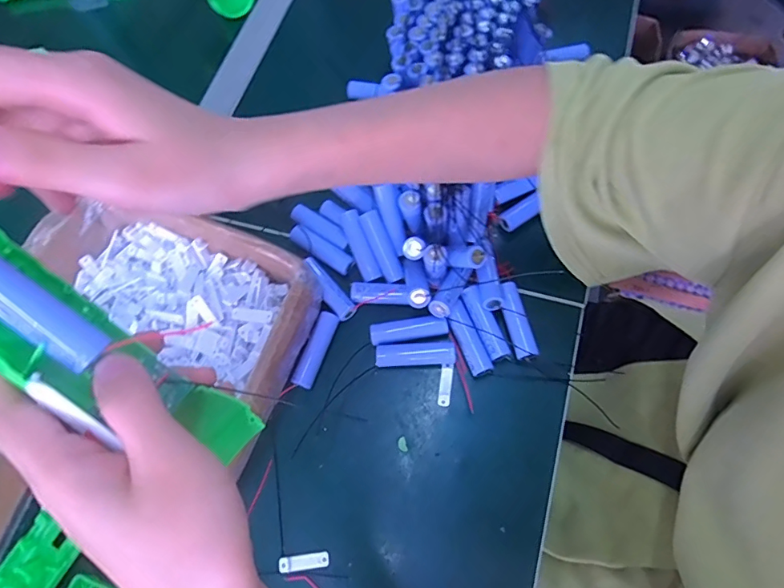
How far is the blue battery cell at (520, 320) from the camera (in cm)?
40.4
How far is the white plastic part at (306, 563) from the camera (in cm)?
35.5
